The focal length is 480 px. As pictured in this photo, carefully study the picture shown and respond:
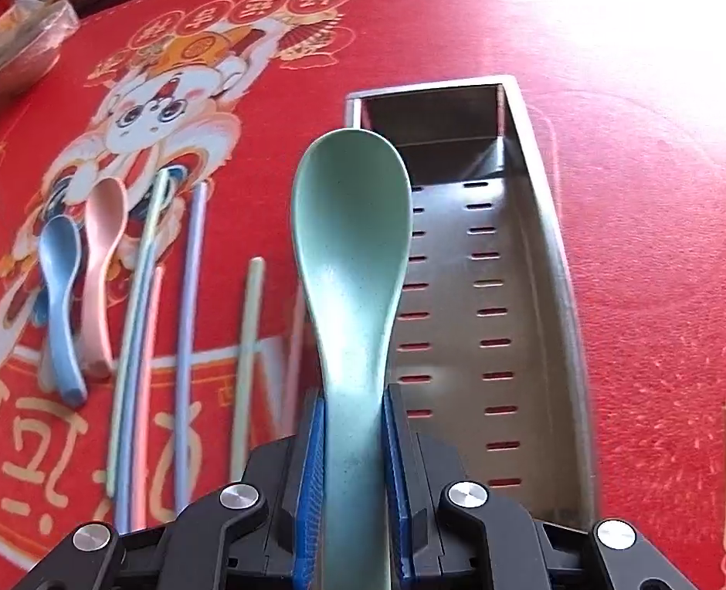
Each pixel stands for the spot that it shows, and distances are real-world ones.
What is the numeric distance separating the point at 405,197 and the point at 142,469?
0.605 feet

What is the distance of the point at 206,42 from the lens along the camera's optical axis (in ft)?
1.377

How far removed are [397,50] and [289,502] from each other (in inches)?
13.86

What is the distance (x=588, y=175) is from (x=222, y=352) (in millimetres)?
225

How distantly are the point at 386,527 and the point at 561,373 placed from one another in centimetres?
9.9

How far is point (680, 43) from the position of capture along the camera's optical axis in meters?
0.296

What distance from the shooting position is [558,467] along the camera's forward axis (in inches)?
6.71

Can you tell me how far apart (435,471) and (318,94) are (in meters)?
0.306

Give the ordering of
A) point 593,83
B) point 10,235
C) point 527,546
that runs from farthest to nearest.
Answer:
point 10,235 → point 593,83 → point 527,546

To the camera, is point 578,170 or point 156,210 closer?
point 578,170

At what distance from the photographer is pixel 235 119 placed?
1.101ft

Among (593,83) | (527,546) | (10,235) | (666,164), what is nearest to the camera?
(527,546)

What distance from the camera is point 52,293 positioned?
0.267 meters

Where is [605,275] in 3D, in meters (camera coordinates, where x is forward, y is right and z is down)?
(0.216, 0.121, -0.010)

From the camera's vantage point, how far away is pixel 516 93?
9.25 inches

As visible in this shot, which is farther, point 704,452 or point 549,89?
point 549,89

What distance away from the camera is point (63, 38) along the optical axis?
49.1 cm

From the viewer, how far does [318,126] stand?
0.311m

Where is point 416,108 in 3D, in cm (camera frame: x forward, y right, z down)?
(25.9, 3.1, -10.7)

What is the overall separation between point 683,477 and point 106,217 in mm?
367

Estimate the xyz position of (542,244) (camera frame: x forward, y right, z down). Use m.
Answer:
(0.192, 0.076, -0.021)

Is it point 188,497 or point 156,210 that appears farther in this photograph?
point 156,210

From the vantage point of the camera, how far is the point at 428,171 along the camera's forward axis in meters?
0.268
